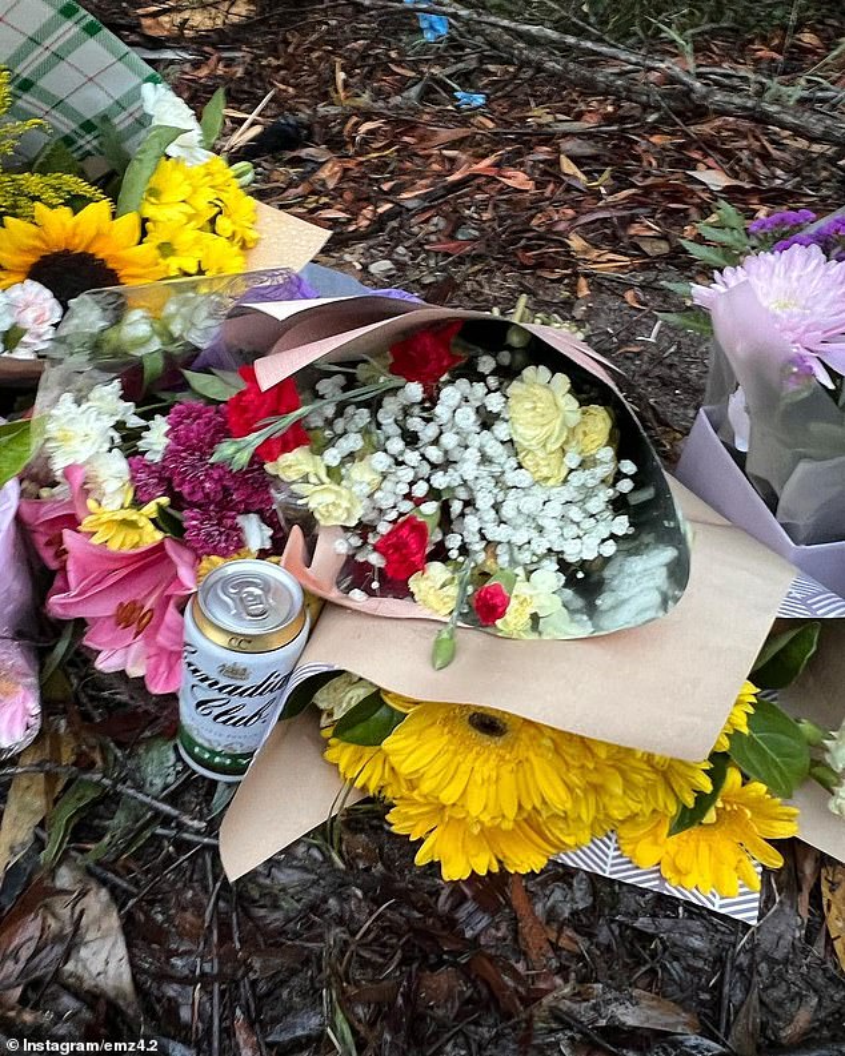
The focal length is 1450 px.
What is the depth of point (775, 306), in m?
0.797
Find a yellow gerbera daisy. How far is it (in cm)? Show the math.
Position in the image: (480, 761)
Edge pixels: (387, 738), (568, 785)
Apparent span = sqrt((568 - 387)**2 + (785 - 738)**2) = 187 px
Actual span ~ 10.1 cm
Depth = focal length * actual span / apparent span = 1450 * 10.1 / 187 = 78.3 cm
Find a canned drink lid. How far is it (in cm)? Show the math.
Position in the image: (251, 599)
Edge pixels: (197, 593), (301, 606)
Apparent span = sqrt((301 - 197)**2 + (606 - 593)**2) = 105 px
Actual span ~ 5.6 cm
Depth = focal length * actual span / apparent span = 1450 * 5.6 / 105 = 77.3 cm
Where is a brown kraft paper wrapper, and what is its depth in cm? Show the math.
Position in the image: (535, 682)
Edge pixels: (241, 783), (780, 602)
Apparent span = sqrt((780 - 241)**2 + (783 - 602)**2) = 569 px
Actual span ~ 29.4 cm
Depth = focal length * actual span / apparent span = 1450 * 29.4 / 569 = 74.9 cm
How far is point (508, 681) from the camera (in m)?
0.738
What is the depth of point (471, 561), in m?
0.797
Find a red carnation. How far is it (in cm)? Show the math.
Position in the image: (264, 409)
Edge pixels: (237, 372), (291, 450)
Apparent span = sqrt((291 - 237)**2 + (450 - 372)**2) = 95 px
Actual span ~ 5.2 cm
Depth = focal length * actual span / apparent span = 1450 * 5.2 / 95 = 79.4 cm
